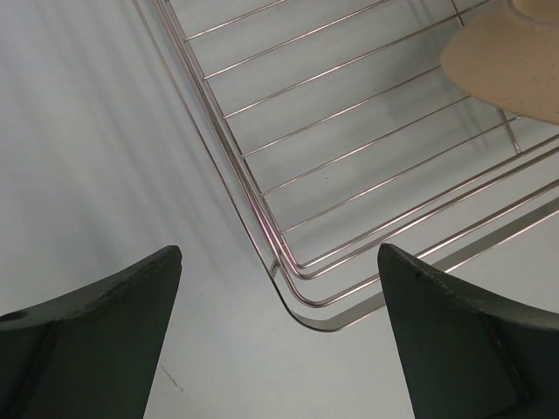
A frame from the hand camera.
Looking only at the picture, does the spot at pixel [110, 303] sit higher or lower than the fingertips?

lower

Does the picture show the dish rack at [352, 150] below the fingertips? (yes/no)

no

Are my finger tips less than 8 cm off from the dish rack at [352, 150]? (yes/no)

no

